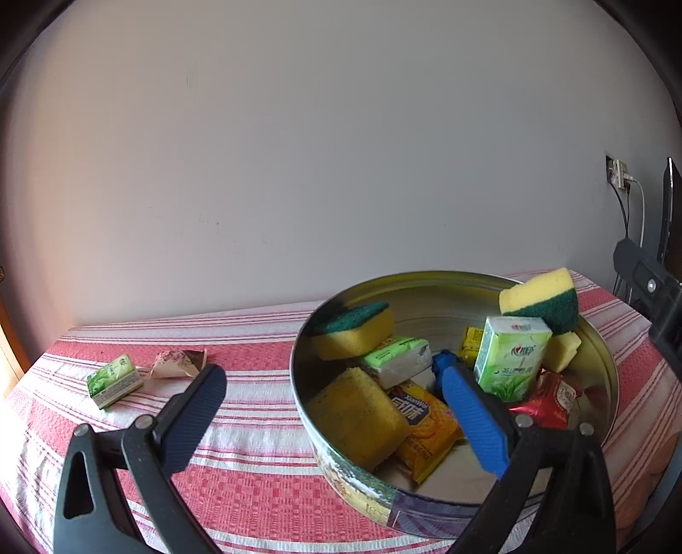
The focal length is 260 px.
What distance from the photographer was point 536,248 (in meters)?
0.399

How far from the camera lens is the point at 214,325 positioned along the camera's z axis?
354mm

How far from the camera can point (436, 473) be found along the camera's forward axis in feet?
0.433

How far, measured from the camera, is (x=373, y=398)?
152mm

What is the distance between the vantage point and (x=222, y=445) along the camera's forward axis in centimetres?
17.1

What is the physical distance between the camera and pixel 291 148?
0.313m

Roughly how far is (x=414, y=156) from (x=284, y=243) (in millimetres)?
227

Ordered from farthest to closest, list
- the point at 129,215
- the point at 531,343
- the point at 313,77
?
1. the point at 129,215
2. the point at 313,77
3. the point at 531,343

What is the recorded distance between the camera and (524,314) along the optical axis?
162 mm

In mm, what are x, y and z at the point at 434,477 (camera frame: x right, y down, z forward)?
(67, 122, 130)

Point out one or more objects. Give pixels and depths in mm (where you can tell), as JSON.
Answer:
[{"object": "yellow snack bag", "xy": [426, 422], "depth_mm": 153}, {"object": "round metal tin", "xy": [605, 362]}, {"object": "red packet", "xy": [550, 399]}, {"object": "brown-white packet", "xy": [179, 362], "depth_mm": 246}, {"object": "green tissue pack", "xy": [512, 358], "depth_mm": 149}]

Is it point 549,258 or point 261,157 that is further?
point 549,258

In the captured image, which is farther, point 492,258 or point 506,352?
point 492,258

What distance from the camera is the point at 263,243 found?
0.364m

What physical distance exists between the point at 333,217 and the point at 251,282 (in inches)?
6.22

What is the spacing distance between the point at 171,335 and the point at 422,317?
0.352 metres

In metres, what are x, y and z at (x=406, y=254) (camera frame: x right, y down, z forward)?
(0.112, -0.056, 0.386)

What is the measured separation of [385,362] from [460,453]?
0.296 feet
